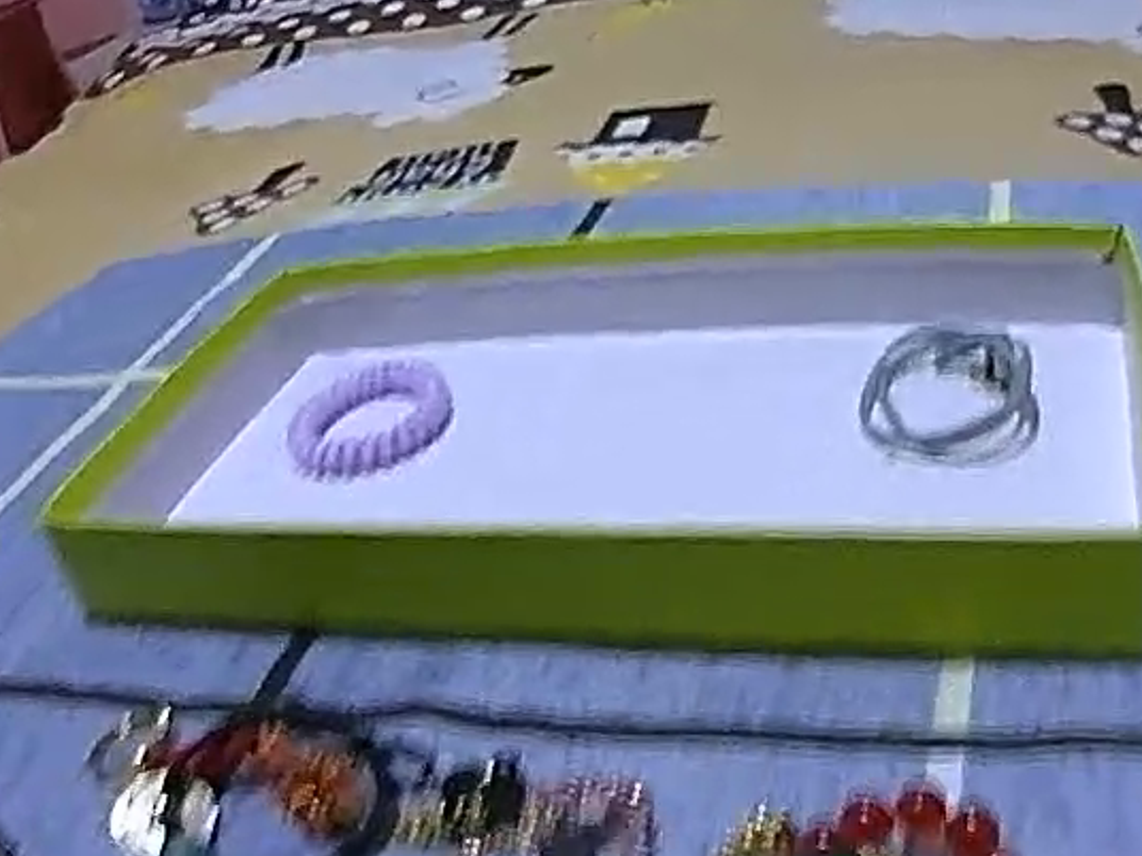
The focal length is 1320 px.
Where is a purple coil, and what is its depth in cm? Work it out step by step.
Location: (335, 454)
Edges: (293, 459), (445, 383)
Size in pixels = √((445 − 293)² + (459 − 383)²) = 170 px
Actual size ≈ 5.1 cm
Depth = focal length × actual size / size in pixels = 1320 × 5.1 / 170 = 39.6 cm
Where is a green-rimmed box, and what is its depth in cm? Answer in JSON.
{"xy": [655, 465], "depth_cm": 34.5}
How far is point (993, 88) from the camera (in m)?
0.782
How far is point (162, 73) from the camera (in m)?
1.190
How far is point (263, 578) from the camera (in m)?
0.303
